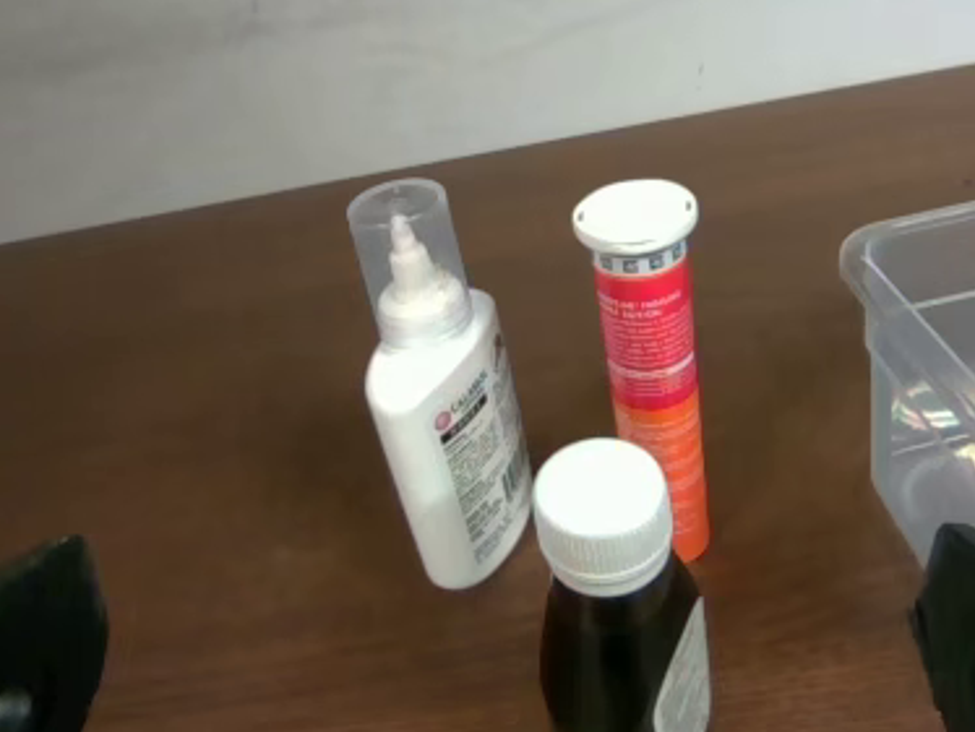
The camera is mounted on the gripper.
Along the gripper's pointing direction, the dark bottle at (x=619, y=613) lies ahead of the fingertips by six centimetres.
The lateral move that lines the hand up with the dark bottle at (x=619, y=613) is two centimetres to the right.
